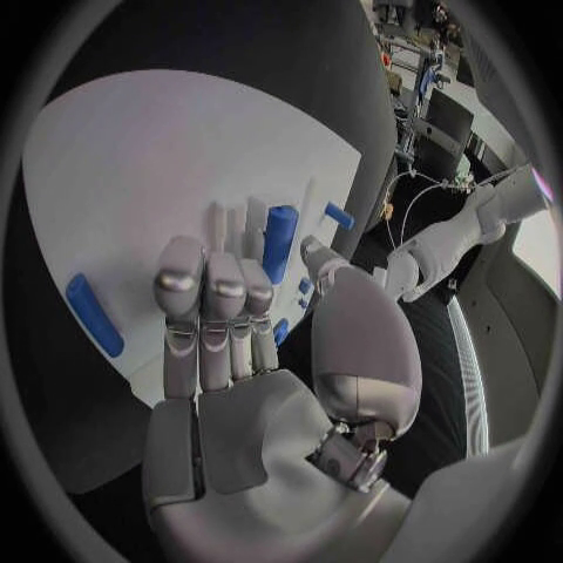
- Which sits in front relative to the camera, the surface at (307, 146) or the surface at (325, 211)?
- the surface at (307, 146)
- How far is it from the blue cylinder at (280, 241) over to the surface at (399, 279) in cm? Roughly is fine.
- 33 centimetres
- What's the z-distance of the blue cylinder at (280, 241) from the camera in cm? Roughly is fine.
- 13 centimetres
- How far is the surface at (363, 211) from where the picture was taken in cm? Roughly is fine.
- 44 centimetres
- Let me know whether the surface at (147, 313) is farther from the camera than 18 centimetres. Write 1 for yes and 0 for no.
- 0
